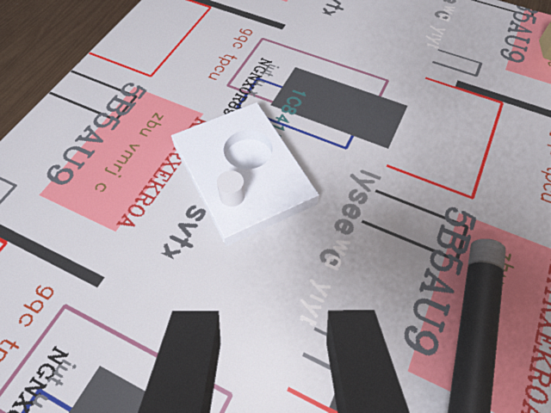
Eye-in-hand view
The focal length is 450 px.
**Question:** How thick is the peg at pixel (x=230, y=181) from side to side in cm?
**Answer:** 1.4

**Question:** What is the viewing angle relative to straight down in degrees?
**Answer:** 30

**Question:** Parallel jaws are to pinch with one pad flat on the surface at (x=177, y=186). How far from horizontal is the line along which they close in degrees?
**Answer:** 90

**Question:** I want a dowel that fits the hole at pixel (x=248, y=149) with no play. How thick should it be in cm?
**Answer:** 2.9

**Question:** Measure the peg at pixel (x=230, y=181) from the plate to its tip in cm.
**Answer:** 1.4

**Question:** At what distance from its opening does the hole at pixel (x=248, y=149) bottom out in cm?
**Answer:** 0.9

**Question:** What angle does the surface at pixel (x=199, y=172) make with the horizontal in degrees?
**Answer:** 0

